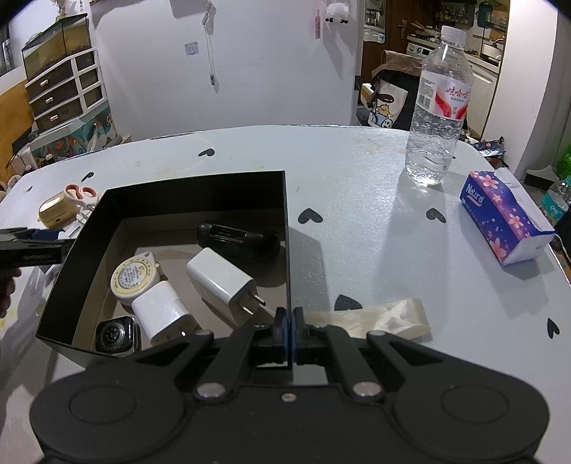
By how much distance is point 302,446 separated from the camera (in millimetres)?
39

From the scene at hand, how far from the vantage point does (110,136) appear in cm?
99.1

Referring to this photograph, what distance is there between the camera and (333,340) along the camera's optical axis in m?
0.085

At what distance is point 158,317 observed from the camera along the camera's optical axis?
184mm

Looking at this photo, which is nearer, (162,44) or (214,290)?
(214,290)

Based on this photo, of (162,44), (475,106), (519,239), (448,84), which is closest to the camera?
(519,239)

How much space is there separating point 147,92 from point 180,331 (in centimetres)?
120.2

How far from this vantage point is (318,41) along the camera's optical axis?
81.2cm

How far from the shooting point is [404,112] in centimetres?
95.5

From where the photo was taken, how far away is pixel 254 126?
465 millimetres

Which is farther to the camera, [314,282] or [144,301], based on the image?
[314,282]

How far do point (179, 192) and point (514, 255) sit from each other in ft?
1.222

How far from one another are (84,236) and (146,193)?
0.262ft

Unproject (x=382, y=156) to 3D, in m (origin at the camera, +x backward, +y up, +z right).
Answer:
(-0.389, 0.145, 0.144)

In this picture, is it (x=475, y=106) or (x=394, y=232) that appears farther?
(x=475, y=106)

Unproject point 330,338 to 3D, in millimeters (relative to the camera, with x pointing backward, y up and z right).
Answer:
(-87, -31, 13)

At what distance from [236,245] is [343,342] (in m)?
0.155

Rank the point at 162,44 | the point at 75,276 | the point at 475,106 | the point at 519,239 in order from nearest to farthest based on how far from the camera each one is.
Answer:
the point at 75,276 < the point at 519,239 < the point at 162,44 < the point at 475,106

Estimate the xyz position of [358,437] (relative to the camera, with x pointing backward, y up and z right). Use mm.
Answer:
(-40, -37, 13)

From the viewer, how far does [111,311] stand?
214mm

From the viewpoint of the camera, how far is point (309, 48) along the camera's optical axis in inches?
33.02

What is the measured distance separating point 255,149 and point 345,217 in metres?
0.202

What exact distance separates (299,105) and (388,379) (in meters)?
1.166
